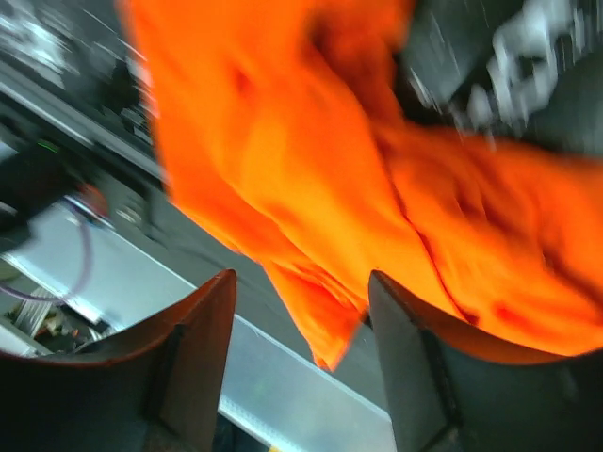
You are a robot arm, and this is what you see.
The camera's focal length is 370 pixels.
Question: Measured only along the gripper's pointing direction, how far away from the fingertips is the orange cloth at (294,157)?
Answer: 0.053 meters

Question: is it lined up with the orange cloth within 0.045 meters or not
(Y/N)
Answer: Y

